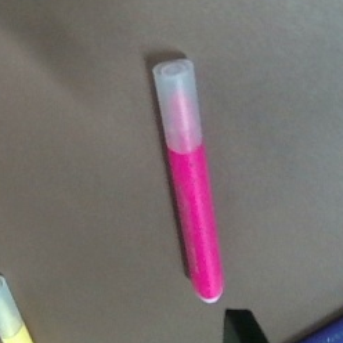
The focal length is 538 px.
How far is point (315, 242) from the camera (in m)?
0.259
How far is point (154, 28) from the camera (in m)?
0.200
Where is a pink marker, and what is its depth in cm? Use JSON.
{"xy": [190, 183], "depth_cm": 22.8}
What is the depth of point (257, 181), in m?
0.239
